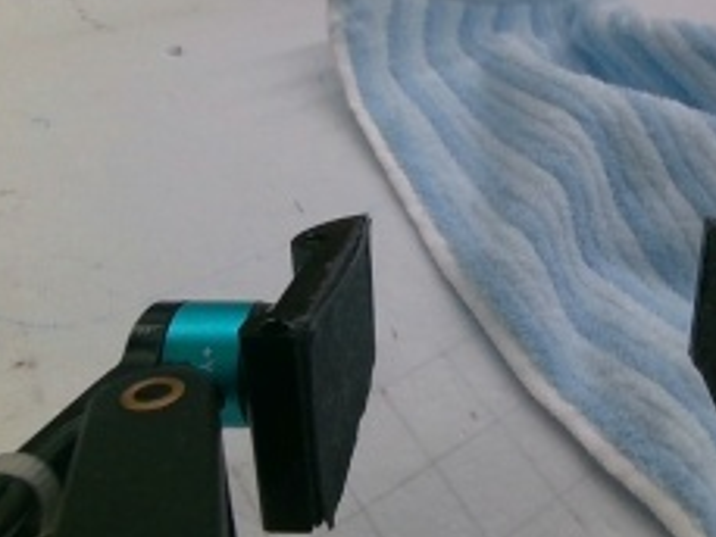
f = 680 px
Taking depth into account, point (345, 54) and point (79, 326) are 14.6 cm apart.
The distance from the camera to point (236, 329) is 8.2 cm.
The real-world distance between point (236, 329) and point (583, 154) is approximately 18.3 cm.
